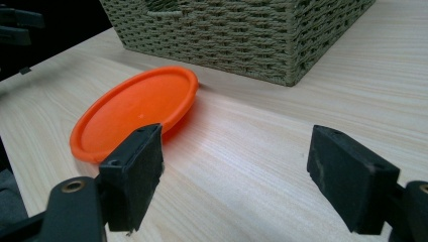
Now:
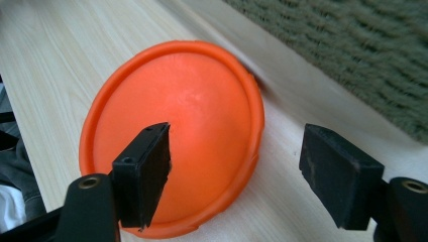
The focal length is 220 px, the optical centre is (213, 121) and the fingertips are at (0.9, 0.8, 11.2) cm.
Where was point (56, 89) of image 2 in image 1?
[49, 120]
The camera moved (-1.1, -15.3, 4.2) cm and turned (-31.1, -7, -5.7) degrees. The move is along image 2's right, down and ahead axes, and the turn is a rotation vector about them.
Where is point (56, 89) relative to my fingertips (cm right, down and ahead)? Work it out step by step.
Match in image 1: (49, 120)
Lens distortion: small
With the camera's turn undone = (49, 120) rotated by (31.1, 7, 5.7) degrees = (70, -25)
Parallax in y = -25 − 89 = -114 px
Pixels from centre = -25 − 121 = -146 px
Depth = (focal length × move down − pixels from centre × move ahead) ÷ parallax = (220 × (-15.3) − (-146) × 4.2) ÷ (-114) = (-3366 − (-613.2)) ÷ (-114) = -2752.8 ÷ (-114) = 24.1 cm
Right of the camera ≈ -17.4 cm
Down from the camera ≈ -3.6 cm
Offset = (right, down, depth) − fingertips = (-17.4, -3.6, 24.1) − (0.9, 0.8, 11.2) = (-18.3, -4.4, 12.9) cm
Between the fingers? no
